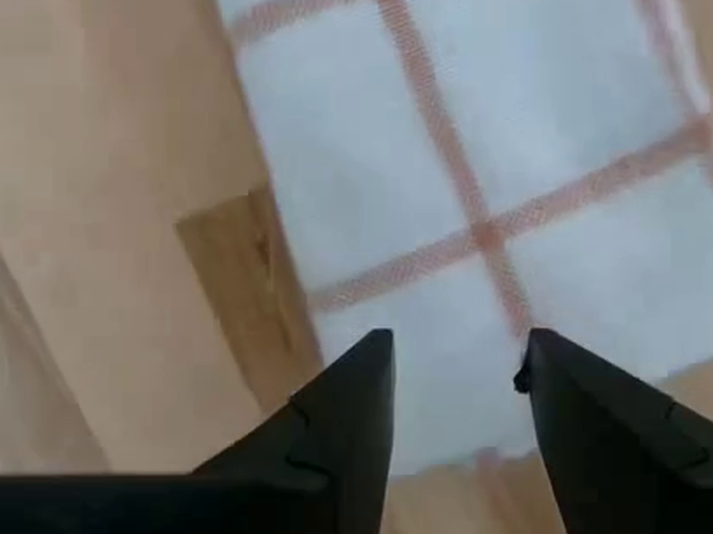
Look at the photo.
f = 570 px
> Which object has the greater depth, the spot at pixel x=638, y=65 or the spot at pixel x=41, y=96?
The spot at pixel x=41, y=96.
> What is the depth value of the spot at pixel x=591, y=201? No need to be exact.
Approx. 137 mm.
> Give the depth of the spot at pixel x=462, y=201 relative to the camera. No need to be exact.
Approx. 141 mm.
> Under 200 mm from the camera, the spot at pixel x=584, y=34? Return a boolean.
True
